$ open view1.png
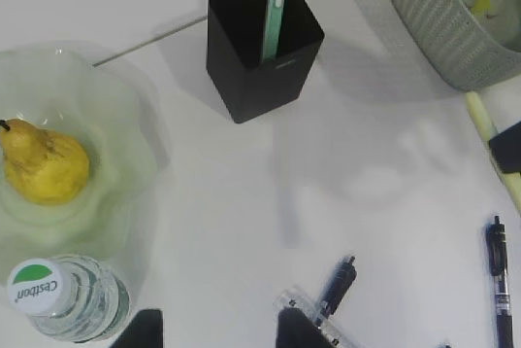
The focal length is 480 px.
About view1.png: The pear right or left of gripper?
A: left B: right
A
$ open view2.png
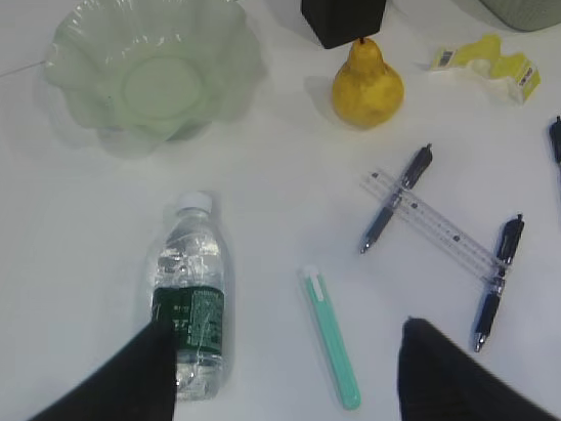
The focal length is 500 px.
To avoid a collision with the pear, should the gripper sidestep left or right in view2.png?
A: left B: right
A
